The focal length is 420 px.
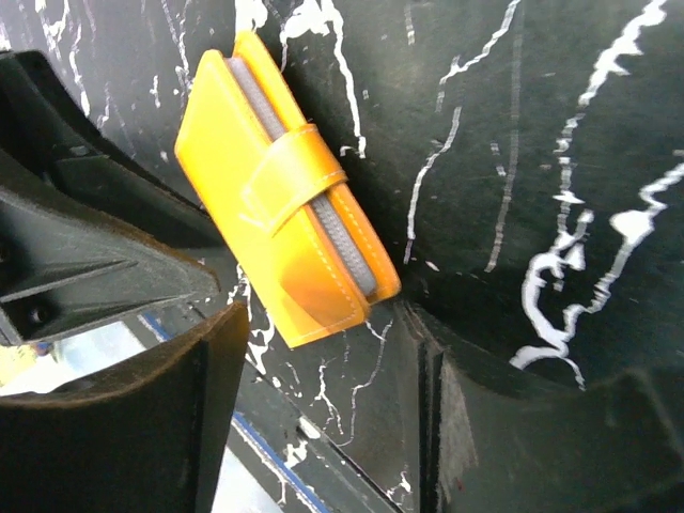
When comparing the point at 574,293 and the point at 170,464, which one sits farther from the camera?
the point at 574,293

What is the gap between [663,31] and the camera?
8.1 centimetres

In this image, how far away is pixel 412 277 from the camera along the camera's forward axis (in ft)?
0.481

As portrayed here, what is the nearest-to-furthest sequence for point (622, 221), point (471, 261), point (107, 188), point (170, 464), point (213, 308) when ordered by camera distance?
1. point (170, 464)
2. point (622, 221)
3. point (471, 261)
4. point (107, 188)
5. point (213, 308)

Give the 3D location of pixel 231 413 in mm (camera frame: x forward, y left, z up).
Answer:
(125, 33, -45)

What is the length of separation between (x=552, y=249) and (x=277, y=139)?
0.283ft

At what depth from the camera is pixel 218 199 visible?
0.536 feet

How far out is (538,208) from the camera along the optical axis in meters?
0.109

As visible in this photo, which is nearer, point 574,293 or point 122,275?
point 574,293

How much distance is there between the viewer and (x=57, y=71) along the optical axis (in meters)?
0.289

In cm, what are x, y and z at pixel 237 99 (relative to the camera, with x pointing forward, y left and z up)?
(13.5, 3.4, 5.2)

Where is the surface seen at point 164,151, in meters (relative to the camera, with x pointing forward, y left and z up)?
(0.230, 0.098, 0.060)

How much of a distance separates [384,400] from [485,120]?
12.4cm

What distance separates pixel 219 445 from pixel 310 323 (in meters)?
0.052

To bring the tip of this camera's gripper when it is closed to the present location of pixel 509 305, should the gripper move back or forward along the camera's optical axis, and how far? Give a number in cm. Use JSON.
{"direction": "back", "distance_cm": 2.4}

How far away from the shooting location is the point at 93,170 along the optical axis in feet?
0.616

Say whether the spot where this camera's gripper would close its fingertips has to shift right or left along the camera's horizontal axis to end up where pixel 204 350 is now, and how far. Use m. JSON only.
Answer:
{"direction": "left", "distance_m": 0.024}

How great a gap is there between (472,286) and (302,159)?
0.066 meters

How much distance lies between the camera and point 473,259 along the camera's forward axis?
5.02 inches

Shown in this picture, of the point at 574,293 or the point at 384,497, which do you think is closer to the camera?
the point at 574,293

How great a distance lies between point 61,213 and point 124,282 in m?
0.036

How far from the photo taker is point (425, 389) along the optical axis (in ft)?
0.326

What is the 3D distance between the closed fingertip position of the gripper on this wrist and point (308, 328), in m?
0.010

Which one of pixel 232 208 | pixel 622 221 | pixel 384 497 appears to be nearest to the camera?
pixel 622 221

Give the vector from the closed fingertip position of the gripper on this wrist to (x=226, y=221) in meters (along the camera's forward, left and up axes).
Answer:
(0.017, 0.038, 0.032)

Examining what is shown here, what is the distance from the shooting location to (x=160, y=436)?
7.3 cm

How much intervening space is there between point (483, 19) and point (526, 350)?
0.302ft
